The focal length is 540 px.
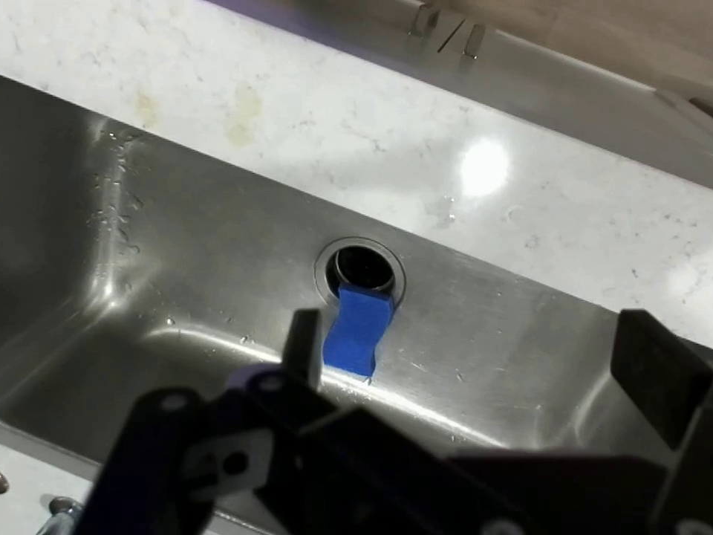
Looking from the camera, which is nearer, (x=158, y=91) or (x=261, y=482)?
(x=261, y=482)

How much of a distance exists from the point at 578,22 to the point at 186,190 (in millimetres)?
941

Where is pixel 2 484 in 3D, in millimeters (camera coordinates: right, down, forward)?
(-399, 246, 621)

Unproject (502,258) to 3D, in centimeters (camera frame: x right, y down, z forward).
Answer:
(9.8, -0.6, 36.6)

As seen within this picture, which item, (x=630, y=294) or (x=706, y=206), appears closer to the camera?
(x=706, y=206)

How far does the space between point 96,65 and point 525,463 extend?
1.232 ft

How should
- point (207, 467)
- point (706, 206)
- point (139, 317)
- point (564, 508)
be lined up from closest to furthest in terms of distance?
point (564, 508)
point (207, 467)
point (706, 206)
point (139, 317)

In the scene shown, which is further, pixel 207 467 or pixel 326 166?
pixel 326 166

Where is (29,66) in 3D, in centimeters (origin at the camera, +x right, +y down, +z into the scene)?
(-22.2, -13.7, 37.5)

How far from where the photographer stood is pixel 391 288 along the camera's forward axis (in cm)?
68.0

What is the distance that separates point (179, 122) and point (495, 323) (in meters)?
0.45

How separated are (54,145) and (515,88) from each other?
0.47m

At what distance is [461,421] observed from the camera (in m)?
0.75

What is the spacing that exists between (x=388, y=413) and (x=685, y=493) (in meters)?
0.70

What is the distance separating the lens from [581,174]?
32.9 cm

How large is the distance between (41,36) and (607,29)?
1.13 metres

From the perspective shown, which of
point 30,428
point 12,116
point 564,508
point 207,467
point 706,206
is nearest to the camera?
point 564,508

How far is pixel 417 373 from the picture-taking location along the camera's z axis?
73.5 cm

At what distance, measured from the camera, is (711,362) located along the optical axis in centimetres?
36.6

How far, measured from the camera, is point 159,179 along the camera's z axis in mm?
659

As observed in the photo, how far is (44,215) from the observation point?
1.973ft

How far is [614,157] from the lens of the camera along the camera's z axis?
320 millimetres

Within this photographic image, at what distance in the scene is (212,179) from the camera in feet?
2.12
